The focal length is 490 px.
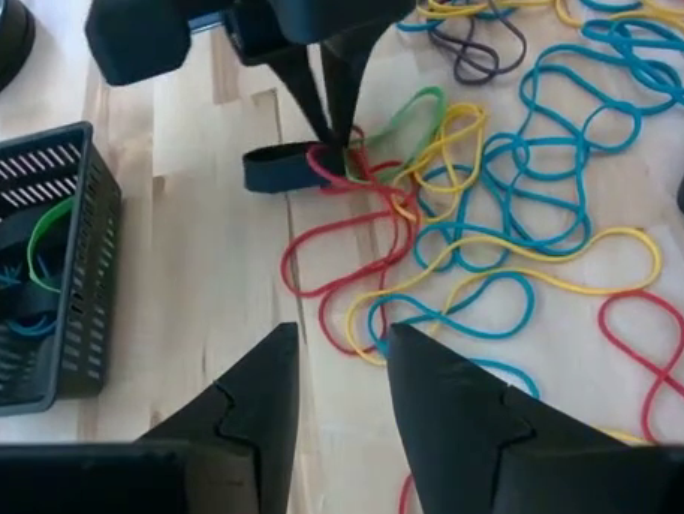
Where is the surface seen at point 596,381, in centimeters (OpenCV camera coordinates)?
(10.7, 5.3, 21.3)

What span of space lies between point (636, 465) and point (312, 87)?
8.70 inches

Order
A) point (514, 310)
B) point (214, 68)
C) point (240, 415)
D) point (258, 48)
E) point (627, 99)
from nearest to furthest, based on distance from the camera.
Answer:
1. point (240, 415)
2. point (258, 48)
3. point (514, 310)
4. point (627, 99)
5. point (214, 68)

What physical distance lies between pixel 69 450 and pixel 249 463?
22mm

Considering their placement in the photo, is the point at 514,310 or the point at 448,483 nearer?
the point at 448,483

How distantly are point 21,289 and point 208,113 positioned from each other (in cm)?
15.6

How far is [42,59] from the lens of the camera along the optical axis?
1.201 feet

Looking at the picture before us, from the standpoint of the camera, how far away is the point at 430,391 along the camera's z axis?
0.081 metres

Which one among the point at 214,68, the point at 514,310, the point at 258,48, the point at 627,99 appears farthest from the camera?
the point at 214,68

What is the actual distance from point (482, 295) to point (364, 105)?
0.433 feet

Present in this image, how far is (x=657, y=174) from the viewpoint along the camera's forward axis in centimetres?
24.2

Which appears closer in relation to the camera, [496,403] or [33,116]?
[496,403]

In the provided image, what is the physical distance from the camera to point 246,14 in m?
0.198

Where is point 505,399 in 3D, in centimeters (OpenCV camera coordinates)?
(2.3, 2.1, 7.2)

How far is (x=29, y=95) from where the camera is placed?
35.3 cm

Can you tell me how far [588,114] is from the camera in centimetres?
26.0

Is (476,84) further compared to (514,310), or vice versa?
(476,84)

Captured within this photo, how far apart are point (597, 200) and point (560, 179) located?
0.020 m

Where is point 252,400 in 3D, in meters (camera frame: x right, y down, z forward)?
(-0.013, 0.020, 0.067)

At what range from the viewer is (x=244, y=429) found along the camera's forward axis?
60 mm

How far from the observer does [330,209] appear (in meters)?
0.267

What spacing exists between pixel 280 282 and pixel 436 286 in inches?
3.14

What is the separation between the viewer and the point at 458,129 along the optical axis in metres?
0.271
